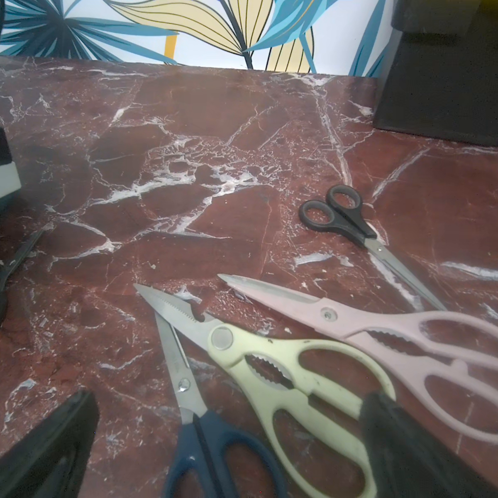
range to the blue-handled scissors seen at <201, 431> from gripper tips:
9 cm.
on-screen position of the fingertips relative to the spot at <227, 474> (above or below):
Above.
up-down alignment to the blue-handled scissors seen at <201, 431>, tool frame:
Down: 8 cm.
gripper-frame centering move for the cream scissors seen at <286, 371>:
Right: 4 cm, down: 6 cm.
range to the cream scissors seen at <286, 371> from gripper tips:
10 cm.
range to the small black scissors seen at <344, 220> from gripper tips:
21 cm.
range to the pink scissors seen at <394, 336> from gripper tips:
16 cm.
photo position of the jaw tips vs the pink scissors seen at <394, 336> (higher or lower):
Lower.
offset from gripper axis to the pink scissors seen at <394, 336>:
Right: 12 cm, down: 6 cm.
